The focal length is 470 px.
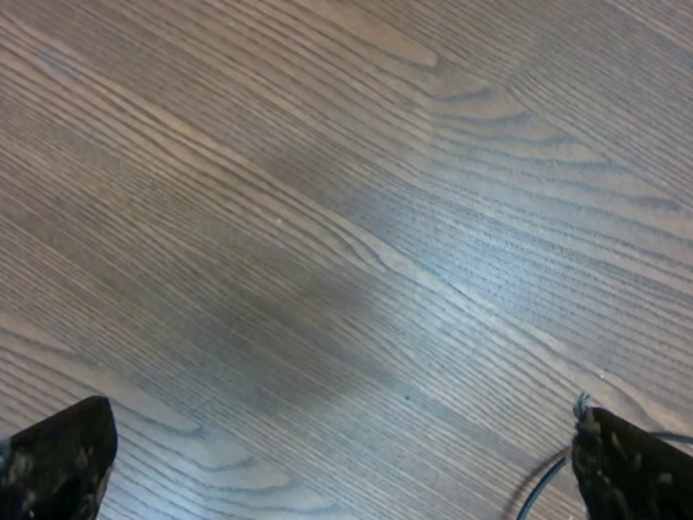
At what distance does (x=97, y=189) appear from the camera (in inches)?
11.93

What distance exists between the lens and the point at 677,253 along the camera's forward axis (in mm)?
303

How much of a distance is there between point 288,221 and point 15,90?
197 mm

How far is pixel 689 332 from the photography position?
303 mm

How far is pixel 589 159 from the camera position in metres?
0.30

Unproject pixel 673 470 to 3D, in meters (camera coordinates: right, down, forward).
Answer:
(0.048, 0.031, 0.068)

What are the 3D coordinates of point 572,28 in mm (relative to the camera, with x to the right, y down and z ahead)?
(149, -153, 305)

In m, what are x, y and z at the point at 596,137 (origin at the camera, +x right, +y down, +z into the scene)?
(0.164, -0.080, 0.304)

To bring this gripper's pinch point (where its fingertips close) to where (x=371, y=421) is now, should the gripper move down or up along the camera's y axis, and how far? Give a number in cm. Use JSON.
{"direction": "down", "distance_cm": 7.0}

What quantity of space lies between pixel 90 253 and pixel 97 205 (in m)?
0.03

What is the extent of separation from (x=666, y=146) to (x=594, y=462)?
294 millimetres

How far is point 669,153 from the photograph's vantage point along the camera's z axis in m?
0.30

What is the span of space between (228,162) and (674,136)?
0.29m

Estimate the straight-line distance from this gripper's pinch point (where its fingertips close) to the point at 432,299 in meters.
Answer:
0.21

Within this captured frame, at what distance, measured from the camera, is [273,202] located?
30.3cm

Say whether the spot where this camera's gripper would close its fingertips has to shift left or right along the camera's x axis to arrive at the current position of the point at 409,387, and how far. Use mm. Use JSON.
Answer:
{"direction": "right", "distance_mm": 40}

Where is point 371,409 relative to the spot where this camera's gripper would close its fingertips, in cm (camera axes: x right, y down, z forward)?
(1.6, 6.2, 20.7)

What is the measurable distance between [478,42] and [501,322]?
18.3cm

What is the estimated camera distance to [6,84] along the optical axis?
0.997ft

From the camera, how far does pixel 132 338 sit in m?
0.30

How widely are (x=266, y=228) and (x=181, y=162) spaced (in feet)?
0.23

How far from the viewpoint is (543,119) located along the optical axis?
304mm
